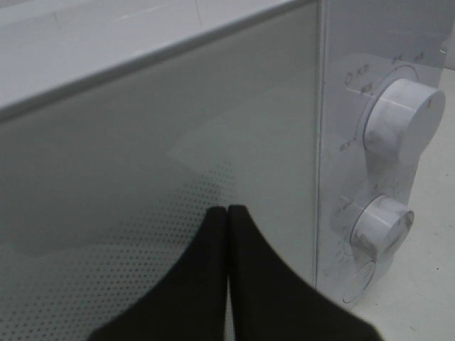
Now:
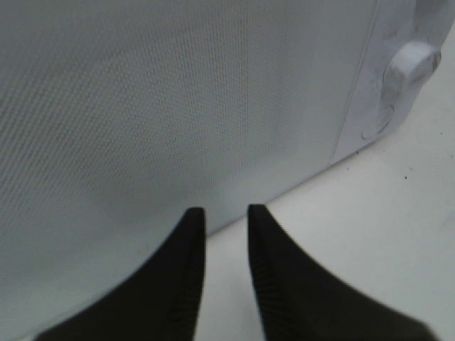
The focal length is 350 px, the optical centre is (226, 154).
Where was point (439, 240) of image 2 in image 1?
out of view
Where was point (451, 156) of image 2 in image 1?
out of view
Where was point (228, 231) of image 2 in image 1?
out of view
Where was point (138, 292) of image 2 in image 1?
on the gripper
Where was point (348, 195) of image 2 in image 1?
out of view
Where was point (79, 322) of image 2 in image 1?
on the gripper
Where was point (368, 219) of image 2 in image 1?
out of view
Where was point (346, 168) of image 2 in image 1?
hidden
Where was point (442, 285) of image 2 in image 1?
out of view
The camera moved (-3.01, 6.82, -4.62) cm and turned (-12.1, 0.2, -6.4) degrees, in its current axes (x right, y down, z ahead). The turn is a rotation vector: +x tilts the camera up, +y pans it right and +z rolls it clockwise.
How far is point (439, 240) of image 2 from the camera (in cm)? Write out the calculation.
Same point in image 1: out of view, so can't triangulate
Depth ≈ 28.1 cm
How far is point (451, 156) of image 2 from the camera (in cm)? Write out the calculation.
Same point in image 1: out of view, so can't triangulate
Depth ≈ 33.3 cm
